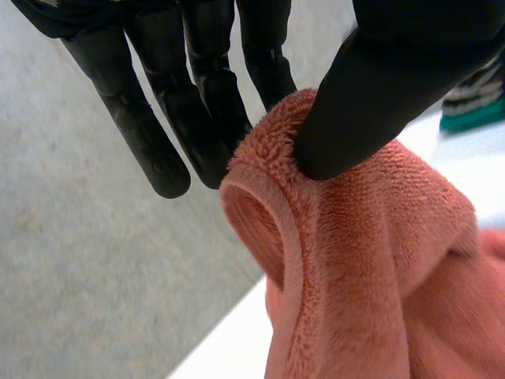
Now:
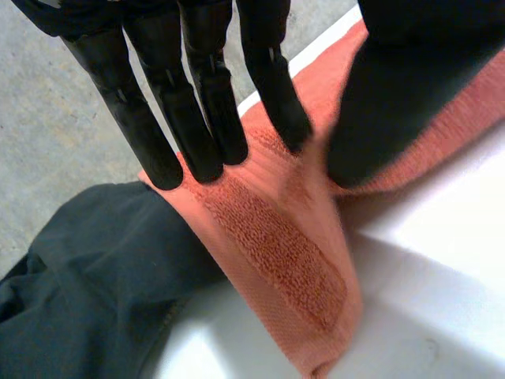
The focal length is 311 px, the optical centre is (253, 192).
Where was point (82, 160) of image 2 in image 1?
[107, 363]
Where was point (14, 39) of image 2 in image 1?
[61, 263]
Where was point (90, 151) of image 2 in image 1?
[115, 353]
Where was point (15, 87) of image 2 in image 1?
[56, 304]
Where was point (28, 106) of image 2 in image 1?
[64, 319]
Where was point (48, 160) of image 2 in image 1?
[76, 368]
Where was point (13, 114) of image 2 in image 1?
[51, 329]
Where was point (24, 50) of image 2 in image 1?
[67, 271]
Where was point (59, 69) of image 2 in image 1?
[94, 282]
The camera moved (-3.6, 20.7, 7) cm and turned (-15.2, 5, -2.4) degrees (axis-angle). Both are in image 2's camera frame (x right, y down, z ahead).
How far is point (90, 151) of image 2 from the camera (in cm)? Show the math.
Same point in image 1: (115, 353)
Lens distortion: small
Without the rotation = (115, 353) rotated by (15.2, -5, 2.4) degrees = (91, 258)
Shift in y = 258 - 151 = 107 px
Pixels from centre = 258 - 192 = 66 px
Depth = (focal length × move down - pixels from centre × move ahead) / shift = (311 × 20.7 - 66 × 7) / 107 = (6437.7 - 462) / 107 = 5975.7 / 107 = 55.8 cm
